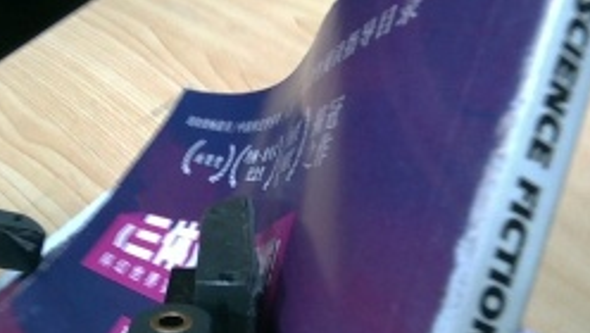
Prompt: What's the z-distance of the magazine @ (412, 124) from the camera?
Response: 6.3 centimeters

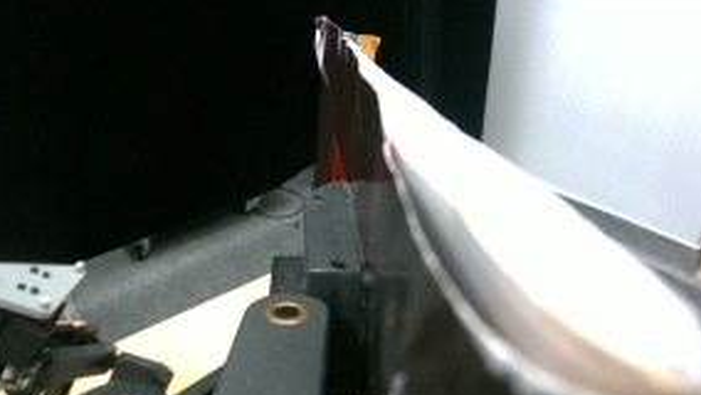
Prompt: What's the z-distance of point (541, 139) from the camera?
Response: 171.8 centimeters

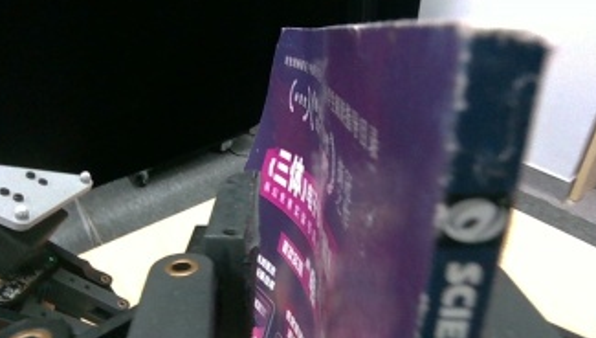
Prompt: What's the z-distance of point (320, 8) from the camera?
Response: 151.7 centimeters

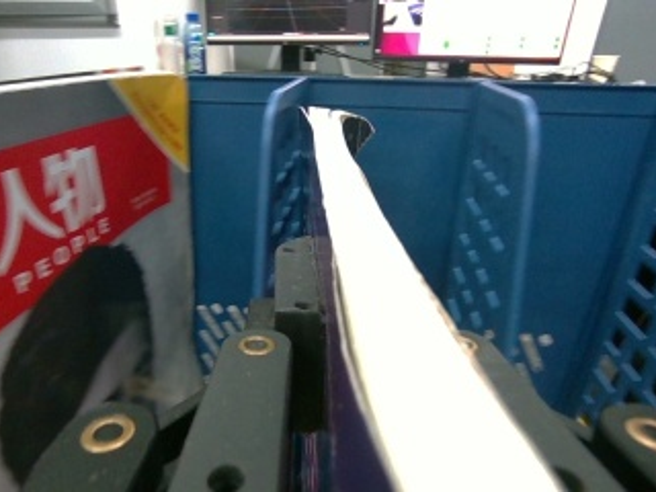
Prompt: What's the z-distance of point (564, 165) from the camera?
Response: 22.3 centimeters

